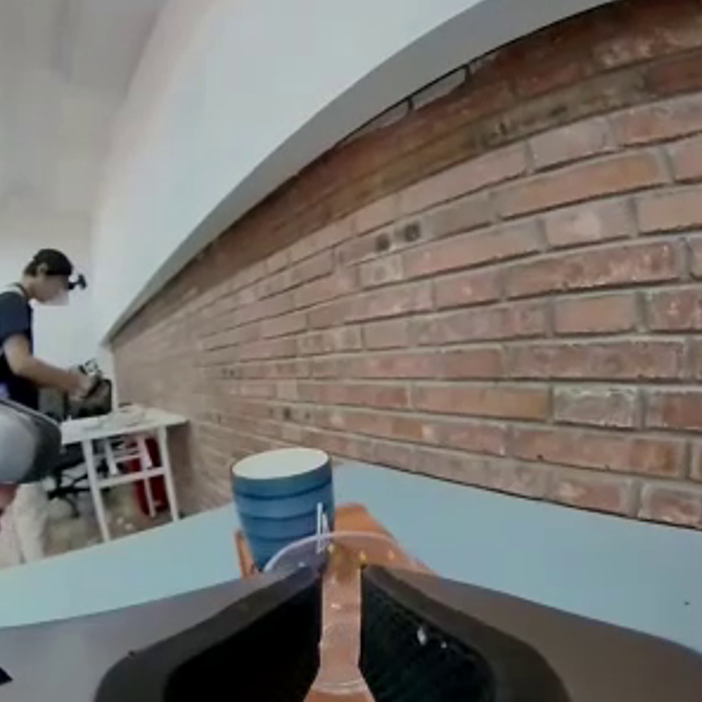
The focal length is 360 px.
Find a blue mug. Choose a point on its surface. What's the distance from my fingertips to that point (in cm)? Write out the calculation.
Where the fingertips would meet: at (309, 568), depth ~ 10.7 cm
Blue mug: at (278, 499), depth ~ 23.3 cm
Ahead = object depth - fingertip depth = 23.3 - 10.7 = 12.6 cm
Right of the fingertips ~ -2.8 cm
Down from the fingertips ~ 1.3 cm
Total distance = sqrt(ahead**2 + right**2 + down**2) = sqrt(12.6**2 + (-2.8)**2 + 1.3**2) = 13.0 cm
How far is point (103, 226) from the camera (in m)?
2.471
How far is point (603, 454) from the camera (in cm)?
39.7
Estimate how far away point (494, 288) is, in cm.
48.7
